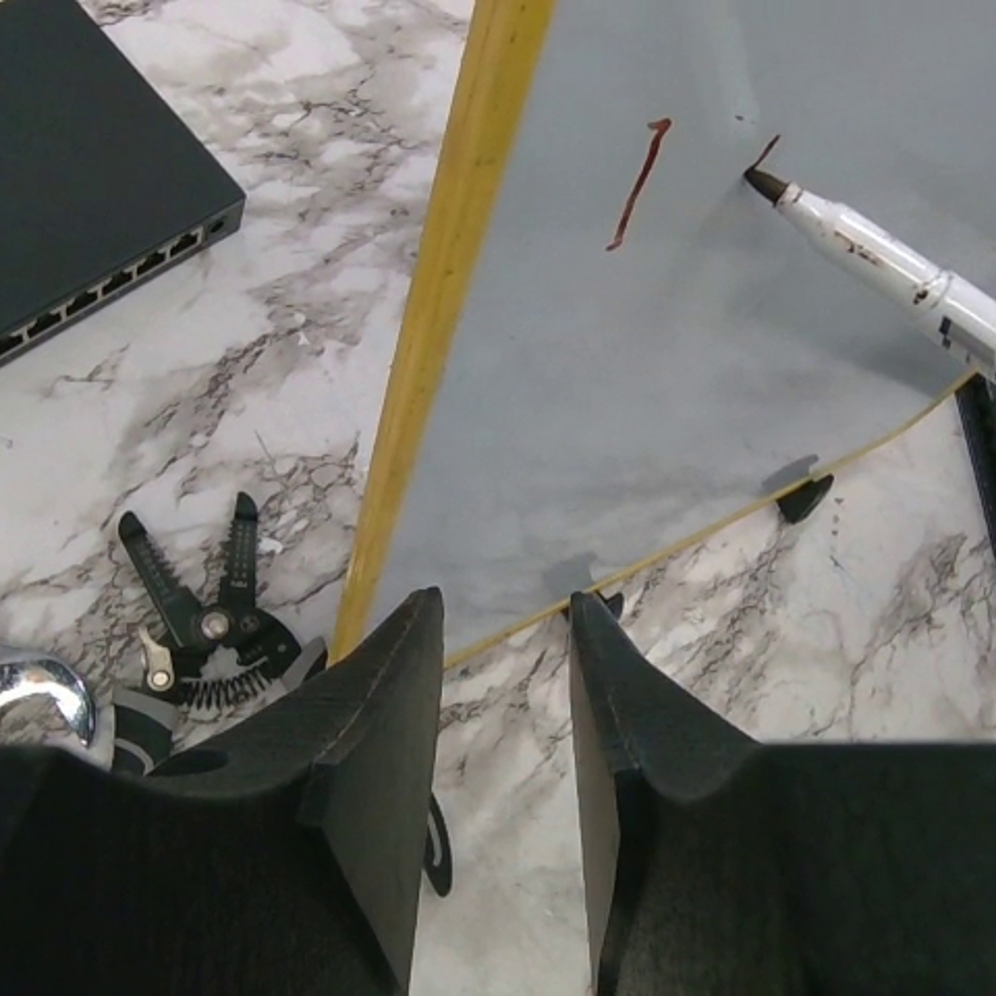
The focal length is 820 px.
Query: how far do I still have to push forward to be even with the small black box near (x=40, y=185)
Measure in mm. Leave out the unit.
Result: 182
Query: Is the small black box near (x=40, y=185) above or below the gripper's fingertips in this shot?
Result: above
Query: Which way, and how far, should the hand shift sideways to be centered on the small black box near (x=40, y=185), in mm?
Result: 166 to the left
